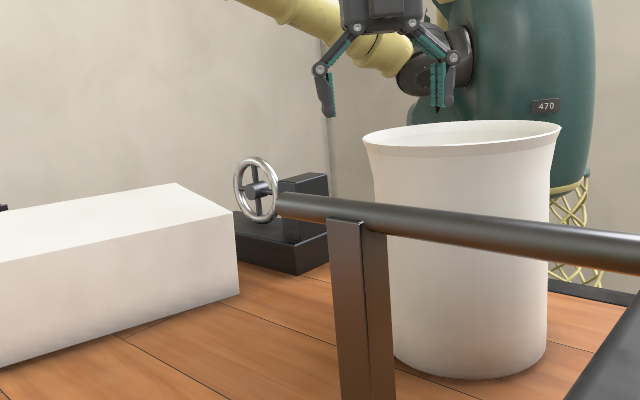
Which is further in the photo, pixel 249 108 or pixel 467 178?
pixel 249 108

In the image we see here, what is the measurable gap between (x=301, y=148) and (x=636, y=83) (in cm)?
159.6

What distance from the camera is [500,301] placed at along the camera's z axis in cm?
46.0

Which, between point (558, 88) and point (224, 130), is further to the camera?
point (224, 130)

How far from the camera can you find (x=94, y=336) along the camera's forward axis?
0.621 meters

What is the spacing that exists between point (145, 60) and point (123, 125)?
11.37 inches

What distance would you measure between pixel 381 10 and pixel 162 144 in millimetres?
1906

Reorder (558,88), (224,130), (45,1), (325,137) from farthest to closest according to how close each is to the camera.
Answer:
(325,137), (224,130), (45,1), (558,88)

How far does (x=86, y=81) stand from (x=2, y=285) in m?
1.641

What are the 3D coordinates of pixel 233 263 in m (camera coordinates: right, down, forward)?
(-0.117, 0.086, 0.708)

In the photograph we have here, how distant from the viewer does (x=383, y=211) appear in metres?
0.330

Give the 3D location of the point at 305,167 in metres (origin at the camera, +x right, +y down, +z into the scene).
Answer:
(-0.081, -0.182, 2.925)

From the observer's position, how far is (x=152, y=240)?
63.7 cm

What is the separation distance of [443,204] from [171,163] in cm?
201.2

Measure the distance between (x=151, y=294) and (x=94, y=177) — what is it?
1573mm

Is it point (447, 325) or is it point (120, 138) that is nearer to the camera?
point (447, 325)

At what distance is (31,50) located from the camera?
1.848 m

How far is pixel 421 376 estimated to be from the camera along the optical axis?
0.494m

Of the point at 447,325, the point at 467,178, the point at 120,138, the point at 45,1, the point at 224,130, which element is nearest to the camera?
the point at 467,178

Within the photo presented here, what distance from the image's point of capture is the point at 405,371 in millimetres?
505

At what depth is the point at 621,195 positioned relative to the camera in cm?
205.8

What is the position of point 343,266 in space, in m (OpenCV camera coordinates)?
(0.016, 0.045, 0.353)

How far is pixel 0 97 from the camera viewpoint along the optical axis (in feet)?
5.877
